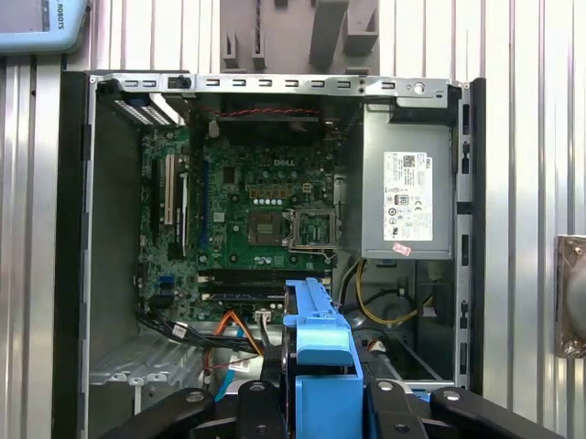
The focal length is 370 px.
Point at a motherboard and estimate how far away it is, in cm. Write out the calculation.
Position in the image: (239, 219)
Opposite edges: (141, 222), (337, 229)
Size in pixels = √((337 - 141)² + (229 - 222)²) = 196 px
Actual size ≈ 24.4 cm
Depth = focal length × actual size / size in pixels = 370 × 24.4 / 196 = 46.1 cm
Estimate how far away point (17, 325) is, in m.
0.473
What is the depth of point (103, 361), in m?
0.347
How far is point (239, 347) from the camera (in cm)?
40.3
